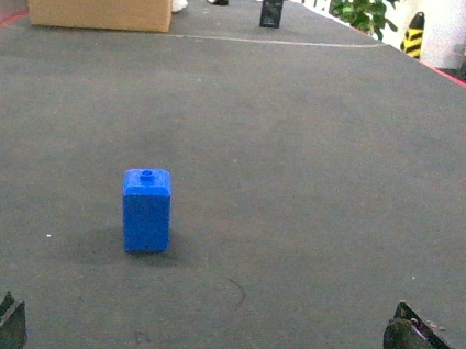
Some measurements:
Is the width of the blue crate @ (146, 191) above 3 inches? no
How much length does the blue crate @ (146, 191) have? (in inches) approx. 3 inches
